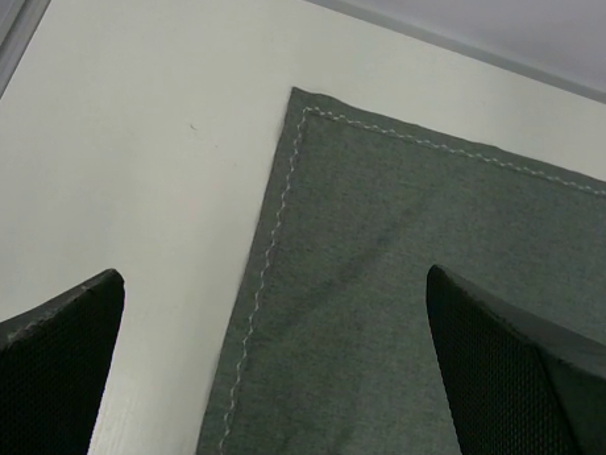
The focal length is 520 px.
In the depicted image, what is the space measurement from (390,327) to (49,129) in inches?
16.12

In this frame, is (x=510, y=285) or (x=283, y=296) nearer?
(x=283, y=296)

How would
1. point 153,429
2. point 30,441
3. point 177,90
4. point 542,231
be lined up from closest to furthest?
point 30,441 → point 153,429 → point 177,90 → point 542,231

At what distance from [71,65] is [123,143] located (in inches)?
4.31

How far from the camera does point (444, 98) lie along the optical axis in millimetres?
666

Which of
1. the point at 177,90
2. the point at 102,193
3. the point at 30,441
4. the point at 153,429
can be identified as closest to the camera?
the point at 30,441

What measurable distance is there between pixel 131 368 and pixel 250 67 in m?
0.358

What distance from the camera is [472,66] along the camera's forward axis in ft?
2.283

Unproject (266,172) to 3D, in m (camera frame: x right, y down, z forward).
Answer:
(-0.040, -0.061, 0.567)

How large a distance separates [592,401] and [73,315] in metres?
0.095

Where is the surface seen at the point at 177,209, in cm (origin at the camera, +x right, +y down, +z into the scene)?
(-13.0, -1.9, 52.7)

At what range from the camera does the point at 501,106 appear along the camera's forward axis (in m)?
0.687

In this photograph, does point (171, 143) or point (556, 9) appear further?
point (556, 9)

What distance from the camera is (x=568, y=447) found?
0.255 ft

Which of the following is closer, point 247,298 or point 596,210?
point 247,298

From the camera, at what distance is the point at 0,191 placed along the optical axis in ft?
1.590

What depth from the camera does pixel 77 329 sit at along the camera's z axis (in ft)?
0.362

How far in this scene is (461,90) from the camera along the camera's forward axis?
0.678 metres

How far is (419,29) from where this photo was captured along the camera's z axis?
0.692 m

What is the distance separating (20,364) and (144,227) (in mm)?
441

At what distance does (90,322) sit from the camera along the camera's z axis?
11.7 centimetres

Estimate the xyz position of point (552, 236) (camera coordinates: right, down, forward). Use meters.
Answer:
(0.301, 0.011, 0.639)

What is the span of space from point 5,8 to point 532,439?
670mm
